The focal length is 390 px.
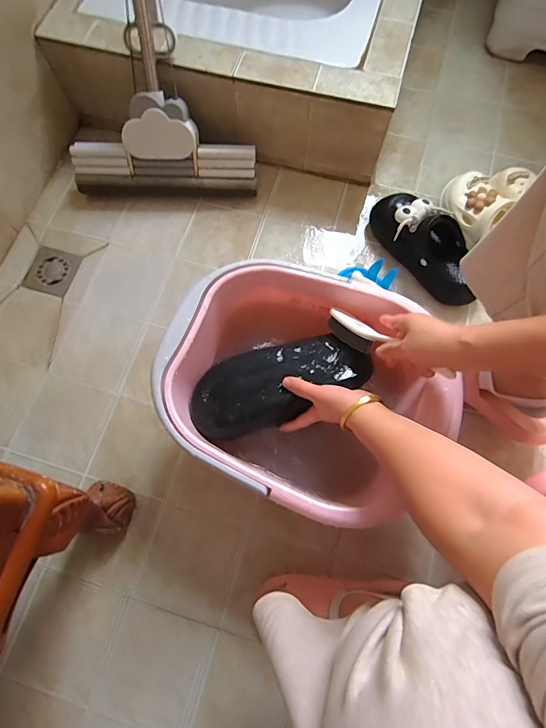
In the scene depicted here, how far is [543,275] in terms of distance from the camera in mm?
418

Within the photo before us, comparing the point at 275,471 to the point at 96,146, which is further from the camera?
the point at 96,146

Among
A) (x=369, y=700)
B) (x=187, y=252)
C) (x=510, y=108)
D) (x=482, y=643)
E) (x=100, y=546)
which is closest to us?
(x=369, y=700)

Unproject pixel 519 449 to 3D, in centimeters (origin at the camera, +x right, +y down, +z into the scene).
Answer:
(43.1, 15.0, 69.9)

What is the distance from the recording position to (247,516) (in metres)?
0.66

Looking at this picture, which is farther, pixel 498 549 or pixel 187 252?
pixel 187 252

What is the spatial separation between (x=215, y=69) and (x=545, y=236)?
651mm

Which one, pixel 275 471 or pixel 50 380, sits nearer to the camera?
pixel 275 471

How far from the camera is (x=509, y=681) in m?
0.21

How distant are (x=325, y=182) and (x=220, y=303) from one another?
1.408 feet

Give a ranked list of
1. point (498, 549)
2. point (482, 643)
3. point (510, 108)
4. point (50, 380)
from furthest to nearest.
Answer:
point (510, 108) > point (50, 380) > point (498, 549) > point (482, 643)

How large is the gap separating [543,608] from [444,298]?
626mm

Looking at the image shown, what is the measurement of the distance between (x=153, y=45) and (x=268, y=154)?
28.7 cm

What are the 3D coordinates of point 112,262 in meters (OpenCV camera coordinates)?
(-0.332, -0.210, 0.808)

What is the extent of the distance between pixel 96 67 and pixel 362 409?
85.1 centimetres

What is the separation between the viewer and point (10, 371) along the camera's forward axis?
0.73m

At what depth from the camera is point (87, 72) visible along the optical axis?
0.79 m

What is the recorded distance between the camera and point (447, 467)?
34.5 cm

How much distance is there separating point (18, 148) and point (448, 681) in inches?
40.10

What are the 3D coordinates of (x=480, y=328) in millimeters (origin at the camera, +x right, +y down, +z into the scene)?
(211, -37, 404)

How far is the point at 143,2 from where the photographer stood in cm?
65.8

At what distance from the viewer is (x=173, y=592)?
24.86 inches

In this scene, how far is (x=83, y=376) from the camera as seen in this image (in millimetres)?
736
